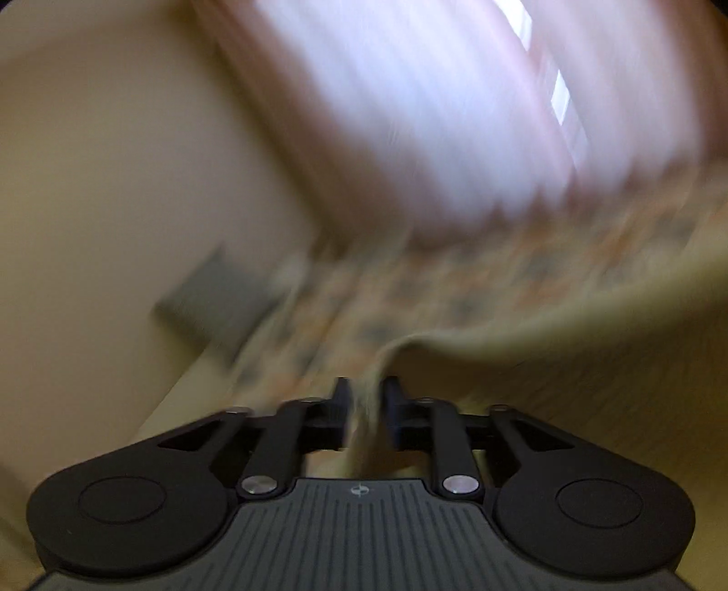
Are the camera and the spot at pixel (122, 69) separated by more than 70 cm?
Yes
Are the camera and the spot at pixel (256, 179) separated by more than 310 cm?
No
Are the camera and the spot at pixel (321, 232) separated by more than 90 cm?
Yes
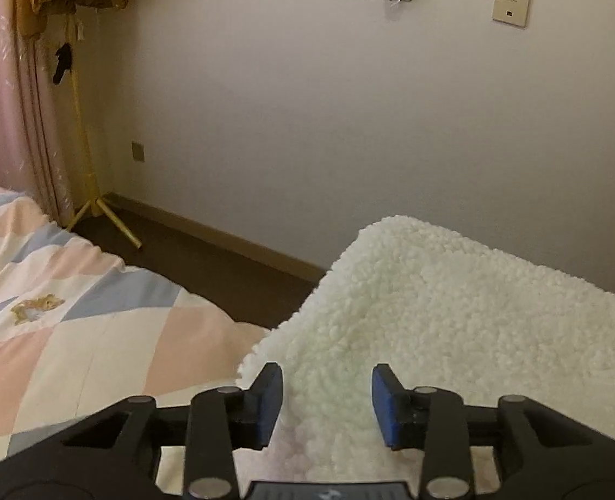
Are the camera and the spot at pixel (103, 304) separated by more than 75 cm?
No
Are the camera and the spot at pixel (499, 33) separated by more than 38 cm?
Yes
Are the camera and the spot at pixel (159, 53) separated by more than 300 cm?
No
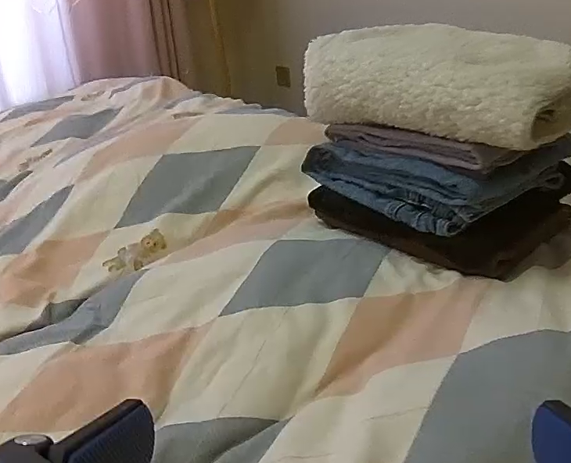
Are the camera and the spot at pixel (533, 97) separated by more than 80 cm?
No
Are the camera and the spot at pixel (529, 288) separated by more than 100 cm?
No
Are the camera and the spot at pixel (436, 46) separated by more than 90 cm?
No
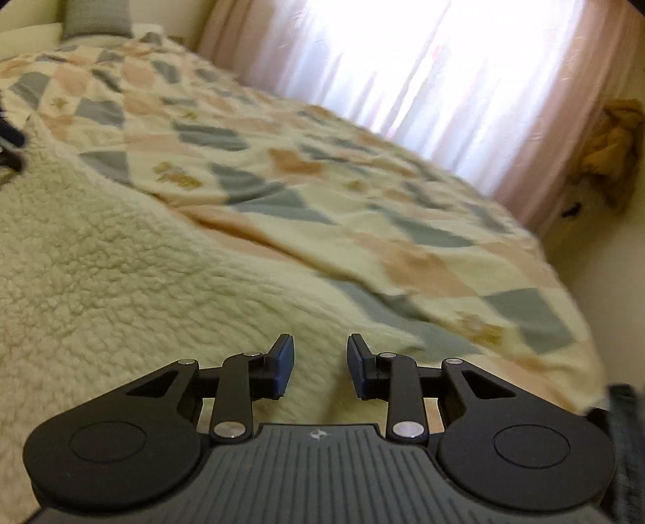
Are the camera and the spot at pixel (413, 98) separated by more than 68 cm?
Yes
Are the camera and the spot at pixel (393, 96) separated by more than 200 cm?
No
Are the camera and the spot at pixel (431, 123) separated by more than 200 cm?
No
